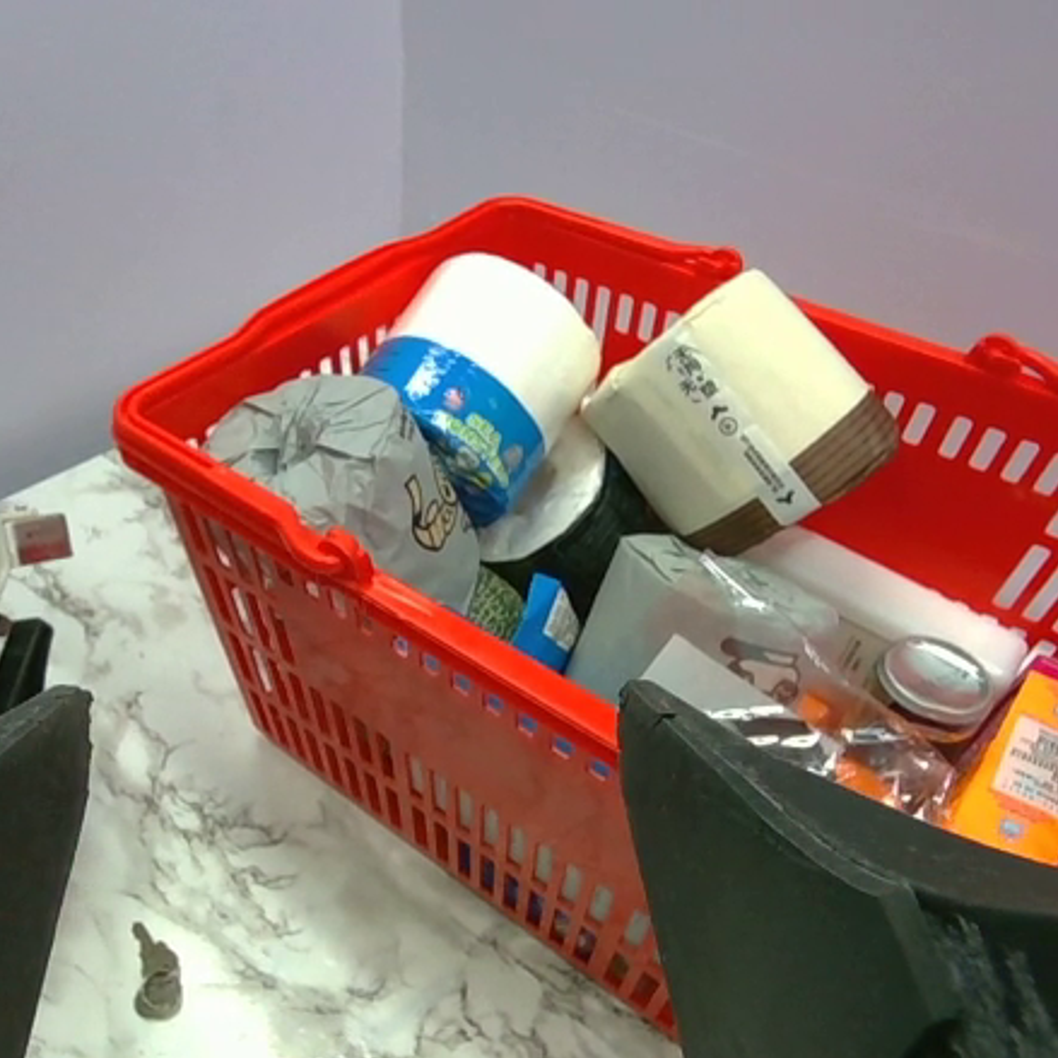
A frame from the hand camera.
### Tell me if the white roll seen at (492, 360) is wider than 60 mm. (Y/N)
Y

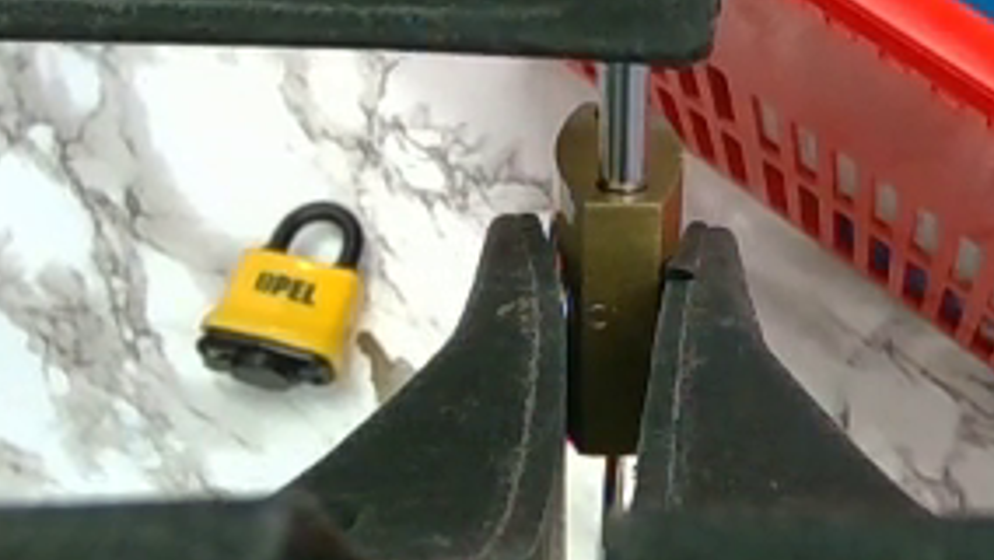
### Tell me if the small brass padlock seen at (278, 334) is wider than 90 mm. (Y/N)
N

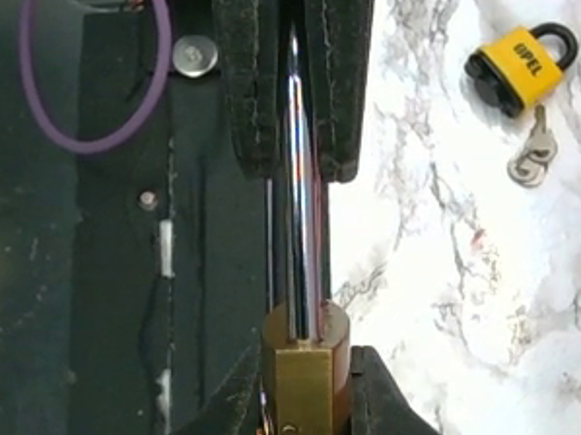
### Tell me if the padlock is wider than 100 mm. (Y/N)
N

